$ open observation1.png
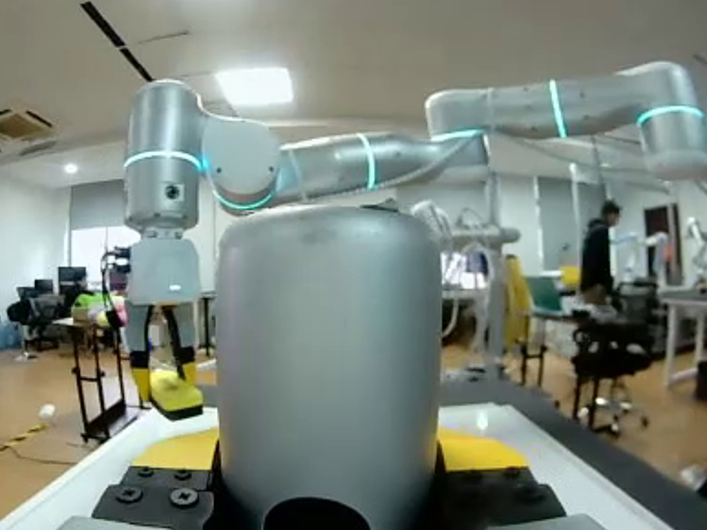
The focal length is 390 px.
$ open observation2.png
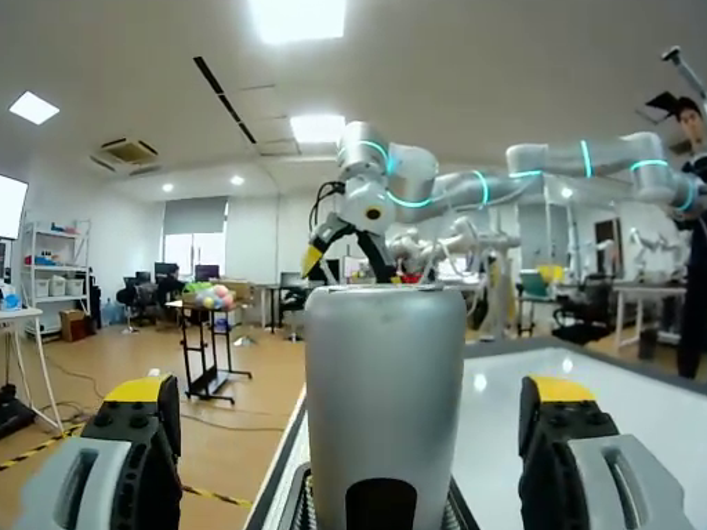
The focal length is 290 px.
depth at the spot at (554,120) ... 252 cm.
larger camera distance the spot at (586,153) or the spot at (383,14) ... The spot at (383,14).
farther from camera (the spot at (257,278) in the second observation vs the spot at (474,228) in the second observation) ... The spot at (257,278) in the second observation.
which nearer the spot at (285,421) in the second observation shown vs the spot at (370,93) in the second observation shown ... The spot at (285,421) in the second observation shown.
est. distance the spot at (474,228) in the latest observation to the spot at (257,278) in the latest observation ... 400 cm.
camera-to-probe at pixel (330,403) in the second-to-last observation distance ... 7 cm.
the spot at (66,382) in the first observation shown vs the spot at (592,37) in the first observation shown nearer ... The spot at (592,37) in the first observation shown.
